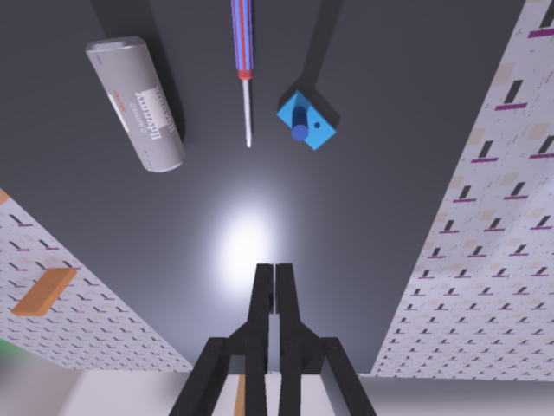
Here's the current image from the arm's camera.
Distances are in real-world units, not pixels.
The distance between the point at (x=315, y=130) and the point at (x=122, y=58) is 21 centimeters.
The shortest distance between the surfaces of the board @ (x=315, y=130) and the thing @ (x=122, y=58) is 12 centimeters.
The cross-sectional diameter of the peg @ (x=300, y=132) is 2 centimeters.
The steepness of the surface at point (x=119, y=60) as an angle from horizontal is 28 degrees.
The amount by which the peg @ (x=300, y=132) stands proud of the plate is 5 centimeters.
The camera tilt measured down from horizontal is 48 degrees.
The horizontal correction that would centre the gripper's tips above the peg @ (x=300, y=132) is 2 centimeters.
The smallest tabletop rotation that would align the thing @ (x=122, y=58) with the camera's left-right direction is 86 degrees.
